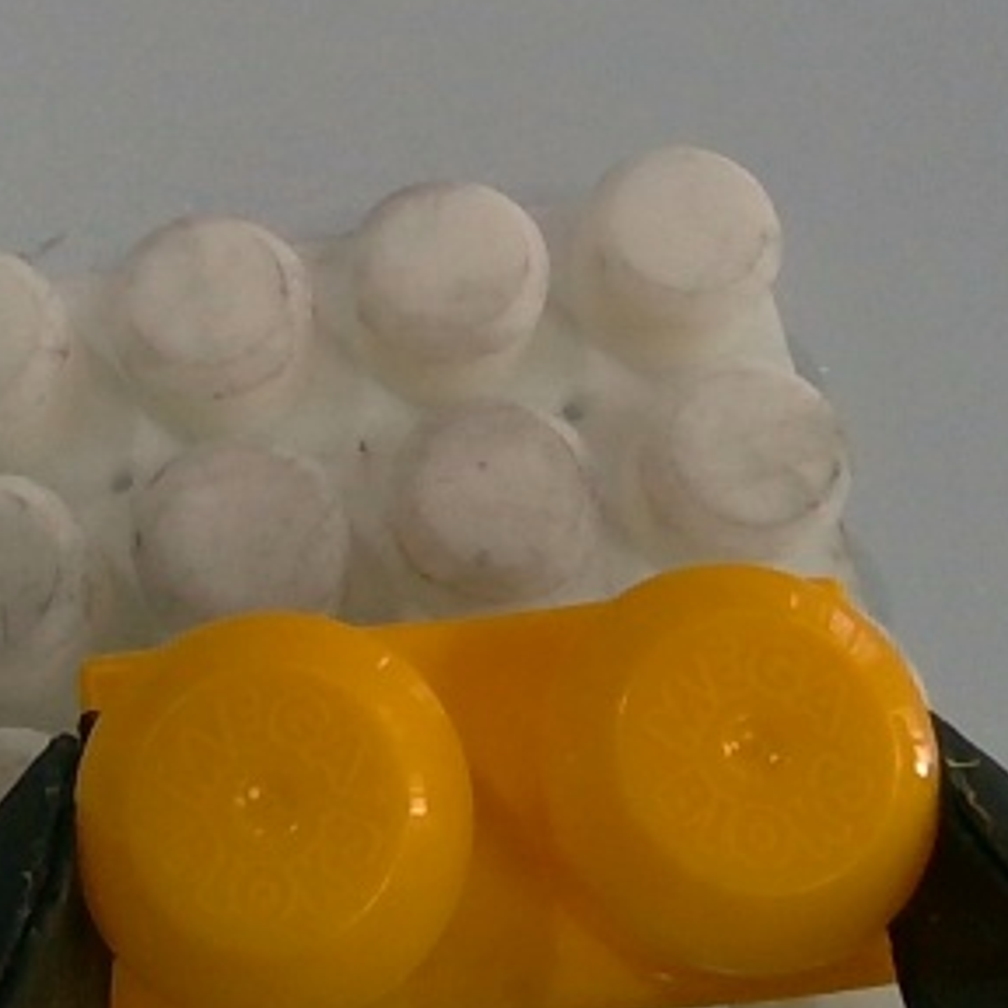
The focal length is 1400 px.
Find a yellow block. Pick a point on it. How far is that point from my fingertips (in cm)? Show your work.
Where the fingertips would meet: at (449, 721), depth ≈ 10.2 cm
Yellow block: at (656, 799), depth ≈ 8.5 cm
Ahead = object depth - fingertip depth = 8.5 - 10.2 = -1.7 cm
Right of the fingertips ≈ 1.1 cm
Down from the fingertips ≈ 0.1 cm
Distance = √(ahead² + right² + down²) = √((-1.7)² + 1.1² + 0.1²) = 2.0 cm
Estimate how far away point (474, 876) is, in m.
0.095
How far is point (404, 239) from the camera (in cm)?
17.6
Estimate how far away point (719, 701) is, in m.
0.087
